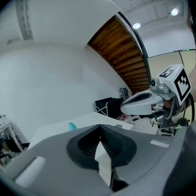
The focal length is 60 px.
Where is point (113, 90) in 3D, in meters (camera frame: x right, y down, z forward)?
(0.605, -0.292, 2.186)

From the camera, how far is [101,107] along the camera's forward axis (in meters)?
1.371

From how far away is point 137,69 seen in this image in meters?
1.874

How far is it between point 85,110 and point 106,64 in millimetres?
1770

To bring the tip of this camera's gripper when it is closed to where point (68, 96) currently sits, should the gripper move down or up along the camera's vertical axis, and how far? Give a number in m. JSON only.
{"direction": "up", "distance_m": 0.089}

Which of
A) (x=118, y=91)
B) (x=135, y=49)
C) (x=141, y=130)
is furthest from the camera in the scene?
(x=118, y=91)

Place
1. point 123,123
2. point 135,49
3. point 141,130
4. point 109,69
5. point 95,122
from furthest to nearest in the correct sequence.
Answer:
point 109,69 → point 135,49 → point 141,130 → point 95,122 → point 123,123

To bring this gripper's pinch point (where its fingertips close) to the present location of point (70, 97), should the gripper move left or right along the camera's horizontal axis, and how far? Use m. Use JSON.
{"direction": "left", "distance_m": 0.659}

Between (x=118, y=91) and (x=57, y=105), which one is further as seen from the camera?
(x=118, y=91)

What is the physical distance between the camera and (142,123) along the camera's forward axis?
1.309 metres

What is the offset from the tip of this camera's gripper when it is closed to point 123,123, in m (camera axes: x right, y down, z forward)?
(0.206, 0.170, 0.338)

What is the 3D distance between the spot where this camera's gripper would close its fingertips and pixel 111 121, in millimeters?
461

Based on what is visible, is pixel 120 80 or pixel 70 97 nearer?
pixel 70 97

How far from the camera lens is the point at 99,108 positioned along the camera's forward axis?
4.752ft

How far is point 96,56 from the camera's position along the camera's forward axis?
1673mm

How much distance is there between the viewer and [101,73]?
5.931 feet

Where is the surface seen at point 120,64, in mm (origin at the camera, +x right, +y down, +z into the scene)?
(862, -1285, 1950)

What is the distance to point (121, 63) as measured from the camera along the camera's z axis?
1889mm

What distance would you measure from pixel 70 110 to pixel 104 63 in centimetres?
189.5

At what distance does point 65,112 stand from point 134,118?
6.744 feet

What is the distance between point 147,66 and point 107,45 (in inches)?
54.30

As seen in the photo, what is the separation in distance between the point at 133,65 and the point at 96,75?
57.27 inches

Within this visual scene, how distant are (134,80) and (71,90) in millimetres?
2731

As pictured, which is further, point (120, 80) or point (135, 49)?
point (120, 80)

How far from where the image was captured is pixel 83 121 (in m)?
0.614

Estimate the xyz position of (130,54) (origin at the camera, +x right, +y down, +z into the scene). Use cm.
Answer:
(100.2, -134.8, 138.8)

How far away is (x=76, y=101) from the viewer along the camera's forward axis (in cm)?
136.2
